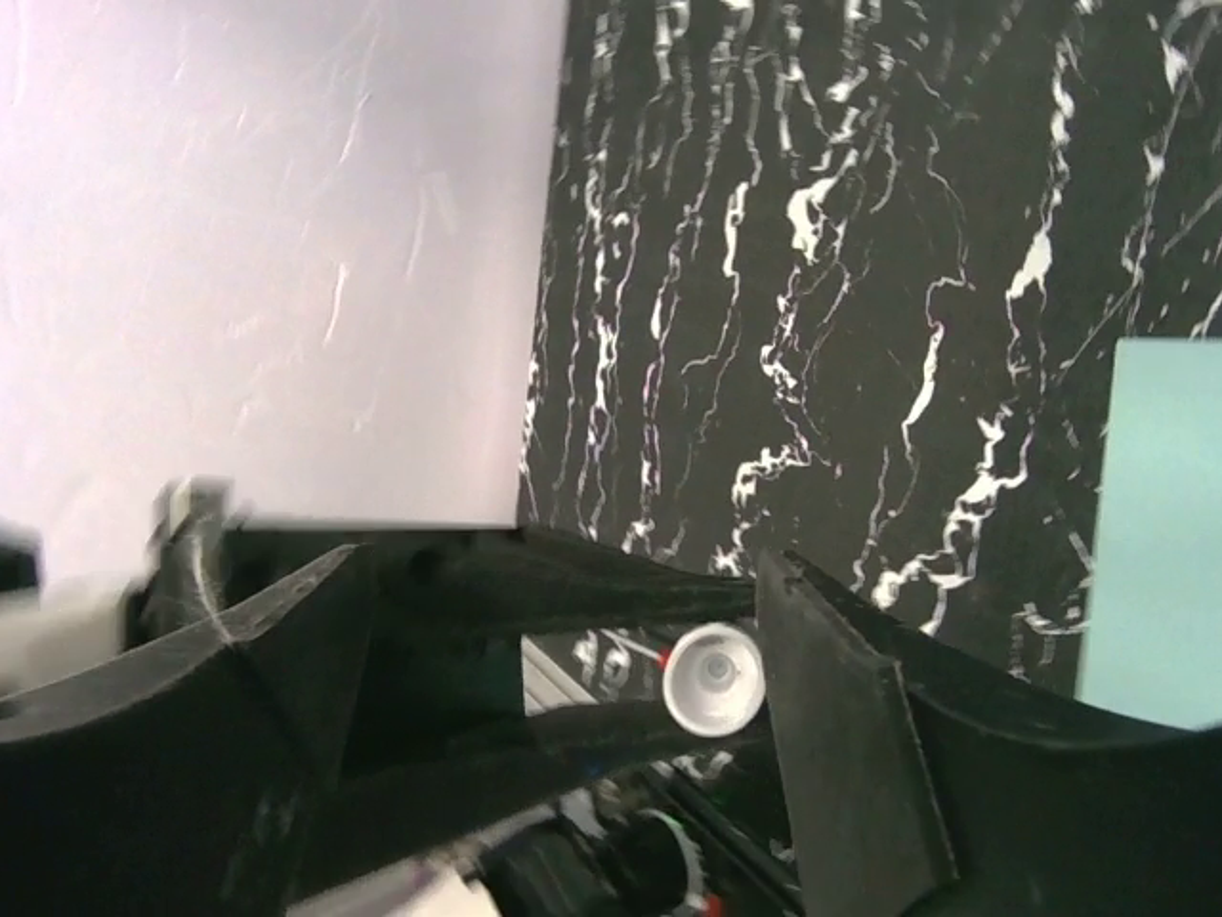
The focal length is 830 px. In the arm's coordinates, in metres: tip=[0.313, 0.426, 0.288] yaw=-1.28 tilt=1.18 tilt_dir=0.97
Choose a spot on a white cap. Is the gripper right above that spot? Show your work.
White cap: at (713, 688)
Where the gripper would land: (1186, 485)
Offset right in the image ≈ 0.009 m (measured in the arm's xy plane; from this camera angle, the point appears left of the landing spot)
Offset up in the image ≈ -0.026 m
Image right, in the arm's axes = (cos(yaw), sin(yaw)) = (cos(-1.28), sin(-1.28)) = (0.287, -0.958)
Image up, in the arm's axes = (-sin(yaw), cos(yaw)) = (0.958, 0.287)
Move = offset right · image right + offset up · image up = 0.009 · (0.287, -0.958) + (-0.026) · (0.958, 0.287) = (-0.022, -0.016) m
Target = tip + move = (0.313, 0.426) + (-0.022, -0.016) = (0.291, 0.410) m
Length of the move = √((-0.022)² + (-0.016)²) = 0.027 m
Lined up (within 0.02 m)? 0.027 ≥ 0.02, so no
